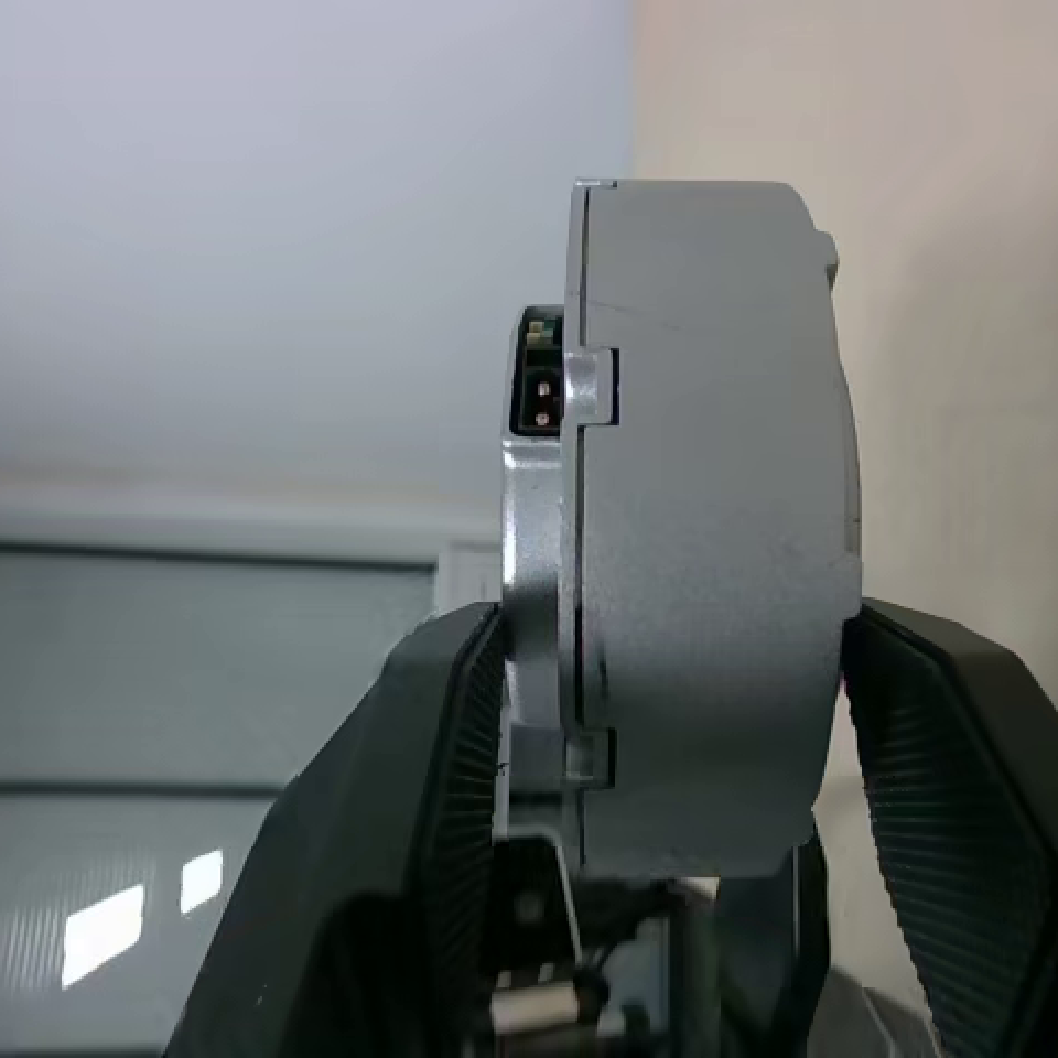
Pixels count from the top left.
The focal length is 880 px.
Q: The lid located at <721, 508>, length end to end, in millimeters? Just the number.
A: 85
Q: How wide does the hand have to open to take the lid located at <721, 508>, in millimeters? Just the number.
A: 30
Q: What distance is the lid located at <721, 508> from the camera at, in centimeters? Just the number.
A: 9
